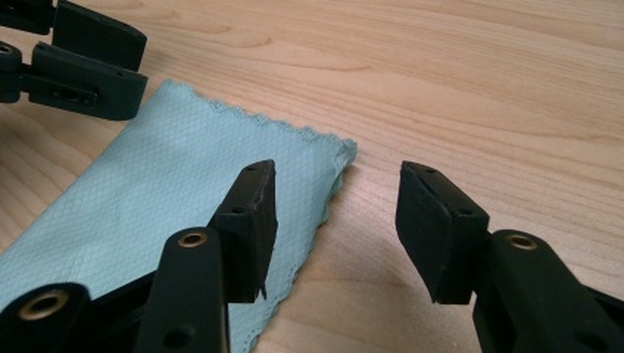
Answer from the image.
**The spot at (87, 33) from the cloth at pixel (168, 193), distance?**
0.094 meters

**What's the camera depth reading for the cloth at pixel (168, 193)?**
0.153 meters

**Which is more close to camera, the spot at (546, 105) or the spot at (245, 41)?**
the spot at (546, 105)

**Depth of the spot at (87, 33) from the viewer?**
0.162 meters

